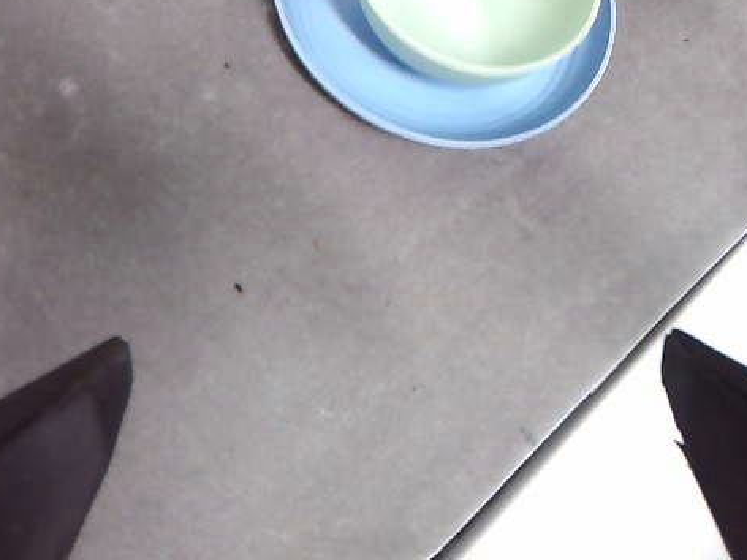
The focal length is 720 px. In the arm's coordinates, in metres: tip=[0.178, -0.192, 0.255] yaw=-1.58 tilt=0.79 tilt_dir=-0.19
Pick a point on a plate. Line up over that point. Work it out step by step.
Plate: pixel (410, 105)
Going straight down, the gripper lands at: (319, 445)
Gap right in the image ≈ 0.042 m
Gap up in the image ≈ 0.175 m
Image right, in the arm's axes = (cos(yaw), sin(yaw)) = (cos(-1.58), sin(-1.58)) = (-0.009, -1.000)
Image up, in the arm's axes = (-sin(yaw), cos(yaw)) = (1.000, -0.009)
Move = gap right * image right + gap up * image up = 0.042 * (-0.009, -1.000) + 0.175 * (1.000, -0.009) = (0.175, -0.044) m
New position = tip + move = (0.178, -0.192) + (0.175, -0.044) = (0.353, -0.236) m
Length of the move = sqrt(0.175^2 + (-0.044)^2) = 0.180 m
Lined up already (within 0.02 m)? 0.180 >= 0.02, so no
